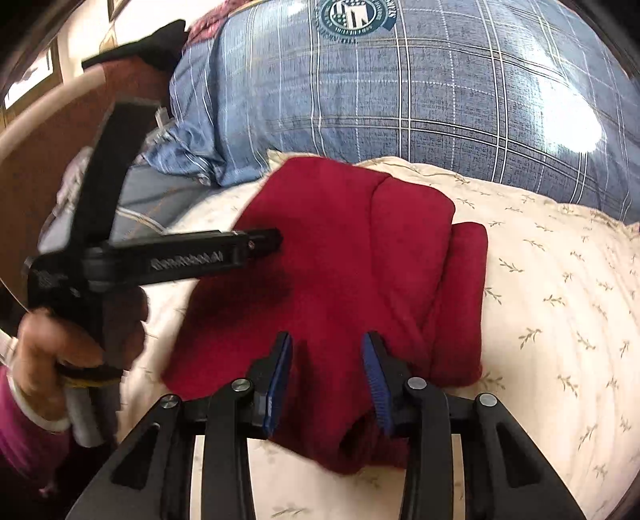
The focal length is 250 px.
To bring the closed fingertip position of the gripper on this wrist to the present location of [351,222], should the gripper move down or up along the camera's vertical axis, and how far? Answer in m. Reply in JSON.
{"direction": "up", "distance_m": 0.074}

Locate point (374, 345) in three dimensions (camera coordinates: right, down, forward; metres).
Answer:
(0.022, 0.032, 0.103)

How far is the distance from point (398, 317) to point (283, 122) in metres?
0.461

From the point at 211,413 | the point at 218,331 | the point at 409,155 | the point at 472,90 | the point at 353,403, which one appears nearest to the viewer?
the point at 211,413

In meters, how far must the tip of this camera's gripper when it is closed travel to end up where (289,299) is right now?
0.043

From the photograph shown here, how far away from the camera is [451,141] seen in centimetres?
34.0

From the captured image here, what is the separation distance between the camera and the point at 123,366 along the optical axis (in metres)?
0.107

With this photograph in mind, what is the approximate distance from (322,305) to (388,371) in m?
0.074

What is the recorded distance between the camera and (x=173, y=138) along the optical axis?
1.587 feet

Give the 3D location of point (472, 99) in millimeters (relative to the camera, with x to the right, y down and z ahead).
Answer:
(240, -277, 272)

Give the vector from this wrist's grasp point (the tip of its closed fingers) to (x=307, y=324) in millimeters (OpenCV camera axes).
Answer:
(-10, -5, 17)

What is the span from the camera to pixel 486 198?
0.276 meters

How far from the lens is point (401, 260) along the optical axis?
158 millimetres

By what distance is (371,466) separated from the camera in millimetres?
112

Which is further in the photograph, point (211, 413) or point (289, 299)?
point (289, 299)

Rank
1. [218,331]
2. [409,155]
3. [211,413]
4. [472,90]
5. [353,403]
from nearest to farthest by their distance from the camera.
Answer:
[211,413] → [353,403] → [218,331] → [472,90] → [409,155]

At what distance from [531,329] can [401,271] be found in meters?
0.120

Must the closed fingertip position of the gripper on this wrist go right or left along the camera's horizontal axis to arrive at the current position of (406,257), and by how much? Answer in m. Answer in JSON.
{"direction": "right", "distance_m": 0.055}

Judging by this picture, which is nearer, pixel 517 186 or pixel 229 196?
pixel 517 186

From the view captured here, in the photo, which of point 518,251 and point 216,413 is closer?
point 216,413

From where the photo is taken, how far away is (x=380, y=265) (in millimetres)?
160

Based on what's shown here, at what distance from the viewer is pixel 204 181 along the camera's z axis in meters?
0.528

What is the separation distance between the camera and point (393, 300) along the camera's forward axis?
0.144 metres

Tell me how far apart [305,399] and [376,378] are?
47 mm

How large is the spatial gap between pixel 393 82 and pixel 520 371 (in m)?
0.460

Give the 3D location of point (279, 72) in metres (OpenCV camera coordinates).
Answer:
(-0.091, -0.420, 0.393)

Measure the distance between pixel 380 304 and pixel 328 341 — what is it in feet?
0.125
